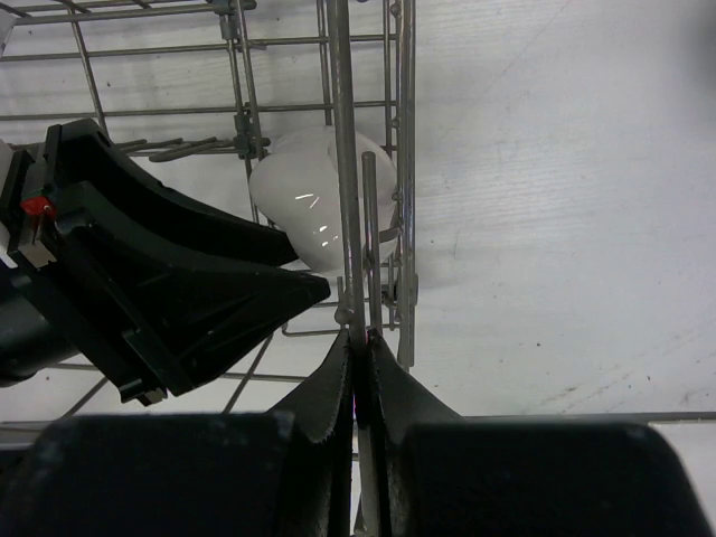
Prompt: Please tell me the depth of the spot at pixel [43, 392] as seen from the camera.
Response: Its depth is about 51cm.

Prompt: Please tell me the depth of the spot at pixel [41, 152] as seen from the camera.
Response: Its depth is about 17cm.

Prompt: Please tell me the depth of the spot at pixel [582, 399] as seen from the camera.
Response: Its depth is about 42cm.

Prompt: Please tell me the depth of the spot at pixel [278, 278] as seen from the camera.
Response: Its depth is about 20cm.

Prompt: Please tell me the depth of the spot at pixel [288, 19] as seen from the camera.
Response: Its depth is about 31cm.

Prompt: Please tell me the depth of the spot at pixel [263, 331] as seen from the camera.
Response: Its depth is about 21cm.

